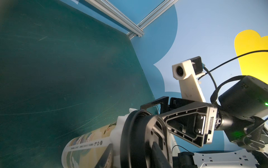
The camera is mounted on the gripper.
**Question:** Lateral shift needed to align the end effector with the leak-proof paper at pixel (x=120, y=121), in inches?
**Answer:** 0.6 inches to the left.

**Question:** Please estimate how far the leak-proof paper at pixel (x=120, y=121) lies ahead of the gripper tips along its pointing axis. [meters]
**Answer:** Around 0.016 meters to go.

